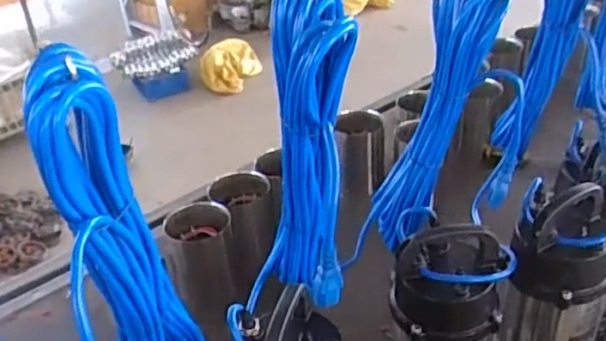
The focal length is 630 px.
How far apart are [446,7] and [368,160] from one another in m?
0.761

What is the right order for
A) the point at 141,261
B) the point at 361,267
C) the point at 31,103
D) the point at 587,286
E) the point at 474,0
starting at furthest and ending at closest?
the point at 361,267, the point at 587,286, the point at 474,0, the point at 141,261, the point at 31,103

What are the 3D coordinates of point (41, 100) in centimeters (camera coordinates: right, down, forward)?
(-16.6, -4.4, 40.6)

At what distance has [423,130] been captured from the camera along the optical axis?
76.0cm

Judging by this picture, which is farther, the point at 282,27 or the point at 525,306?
the point at 525,306

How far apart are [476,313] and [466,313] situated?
16mm

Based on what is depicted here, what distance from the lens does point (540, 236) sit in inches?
28.97

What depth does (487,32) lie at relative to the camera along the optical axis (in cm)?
67.9

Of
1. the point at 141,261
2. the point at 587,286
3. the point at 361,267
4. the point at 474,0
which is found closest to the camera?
the point at 141,261

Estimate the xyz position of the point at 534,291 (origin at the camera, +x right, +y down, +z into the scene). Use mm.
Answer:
(284, 149, 761)

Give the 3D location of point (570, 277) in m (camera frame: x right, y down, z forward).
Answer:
(0.319, 0.128, 0.742)

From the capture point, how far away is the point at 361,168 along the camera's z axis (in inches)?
56.61

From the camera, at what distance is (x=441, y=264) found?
750 mm

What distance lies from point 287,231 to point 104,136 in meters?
0.260

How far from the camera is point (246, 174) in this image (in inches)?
50.96

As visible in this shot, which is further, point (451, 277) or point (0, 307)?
point (0, 307)

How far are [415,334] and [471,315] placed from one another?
6.9 centimetres

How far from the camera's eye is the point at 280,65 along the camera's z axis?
1.821 feet

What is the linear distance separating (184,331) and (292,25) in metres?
0.305

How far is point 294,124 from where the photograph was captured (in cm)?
57.7

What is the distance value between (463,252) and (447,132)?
14.6 centimetres

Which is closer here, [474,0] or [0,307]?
[474,0]

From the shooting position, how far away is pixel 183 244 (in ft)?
3.904
